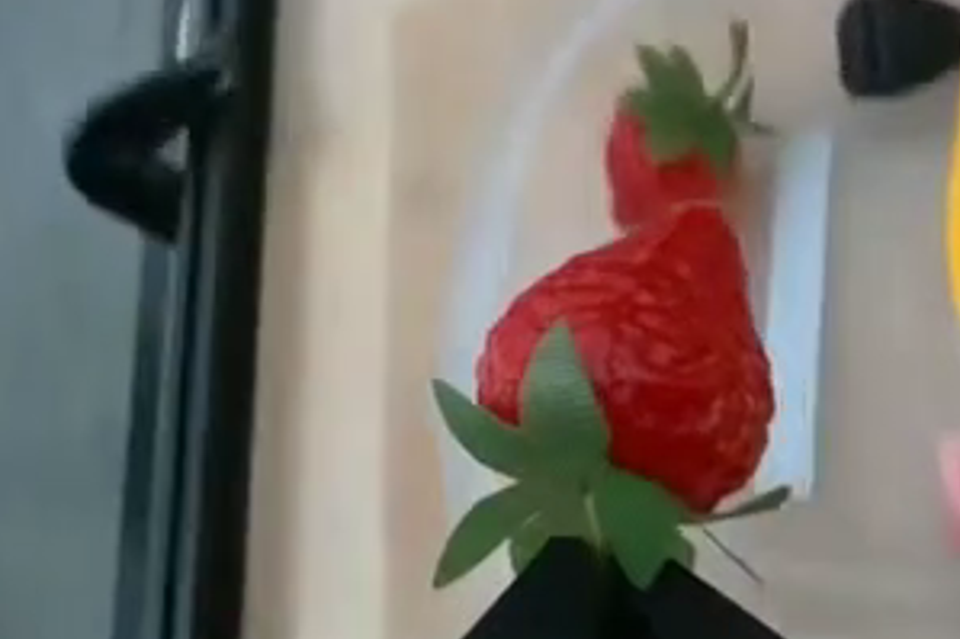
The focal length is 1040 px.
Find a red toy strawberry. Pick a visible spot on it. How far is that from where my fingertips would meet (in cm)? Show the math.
Where the fingertips would meet: pixel (603, 583), depth ≈ 11.0 cm
Red toy strawberry: pixel (679, 123), depth ≈ 22.3 cm
Ahead = object depth - fingertip depth = 22.3 - 11.0 = 11.3 cm
Right of the fingertips ≈ 2.7 cm
Down from the fingertips ≈ -7.9 cm
Straight-line distance = sqrt(ahead^2 + right^2 + down^2) = sqrt(11.3^2 + 2.7^2 + (-7.9)^2) = 14.0 cm
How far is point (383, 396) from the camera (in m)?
0.294
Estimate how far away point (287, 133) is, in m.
0.345
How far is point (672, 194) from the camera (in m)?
0.228
